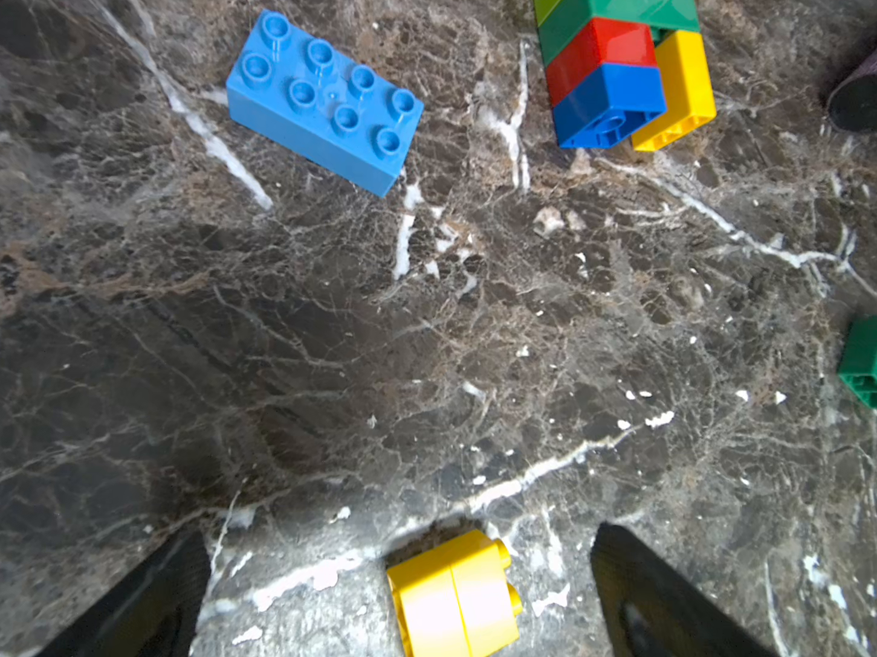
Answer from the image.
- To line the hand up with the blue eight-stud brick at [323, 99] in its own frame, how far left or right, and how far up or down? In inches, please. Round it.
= 1 to the left / 3 up
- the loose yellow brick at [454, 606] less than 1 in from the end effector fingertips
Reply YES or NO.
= NO
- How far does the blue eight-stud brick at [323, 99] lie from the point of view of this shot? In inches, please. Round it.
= 6
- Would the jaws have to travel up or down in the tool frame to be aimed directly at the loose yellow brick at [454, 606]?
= down
